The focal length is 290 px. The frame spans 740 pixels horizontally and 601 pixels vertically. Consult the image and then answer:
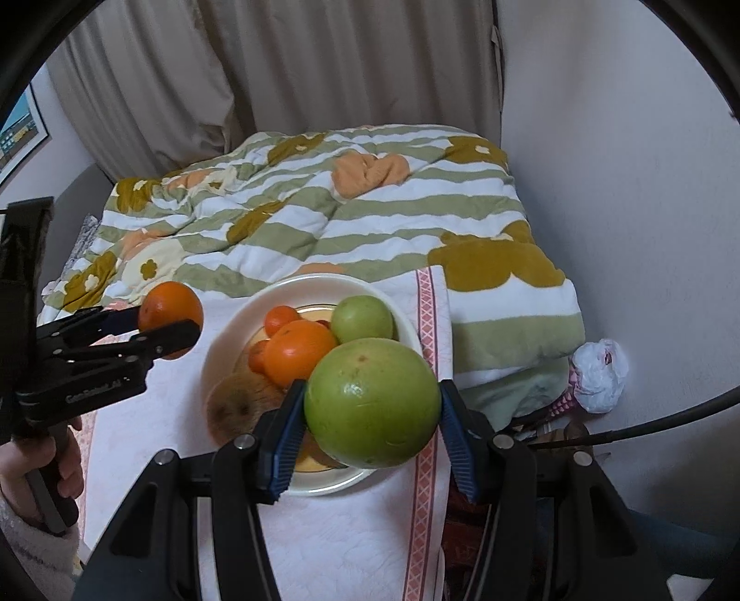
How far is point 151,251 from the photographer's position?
0.67 m

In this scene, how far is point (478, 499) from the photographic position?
0.06 m

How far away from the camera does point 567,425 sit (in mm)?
599

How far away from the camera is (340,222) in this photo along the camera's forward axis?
0.67 metres

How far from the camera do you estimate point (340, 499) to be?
0.631 feet

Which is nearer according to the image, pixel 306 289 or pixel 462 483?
pixel 462 483

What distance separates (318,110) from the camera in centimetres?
102.4

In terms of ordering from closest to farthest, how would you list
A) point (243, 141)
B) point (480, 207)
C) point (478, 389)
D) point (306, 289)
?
point (306, 289), point (478, 389), point (480, 207), point (243, 141)

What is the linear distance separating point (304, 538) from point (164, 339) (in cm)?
18.6

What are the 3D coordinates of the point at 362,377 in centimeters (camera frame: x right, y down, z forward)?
(-0.3, 2.0, 9.1)

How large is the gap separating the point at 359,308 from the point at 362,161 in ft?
2.21

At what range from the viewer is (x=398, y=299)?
29.7 cm

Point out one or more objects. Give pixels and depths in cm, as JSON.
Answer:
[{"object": "white cloth", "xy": [185, 402], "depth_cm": 25.3}]

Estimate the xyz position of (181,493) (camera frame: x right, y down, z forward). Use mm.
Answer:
(-55, 51, 56)

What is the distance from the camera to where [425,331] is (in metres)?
0.26

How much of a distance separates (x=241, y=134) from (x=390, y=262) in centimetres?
115.4

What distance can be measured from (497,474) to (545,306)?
0.36 metres

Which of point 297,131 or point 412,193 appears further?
point 297,131
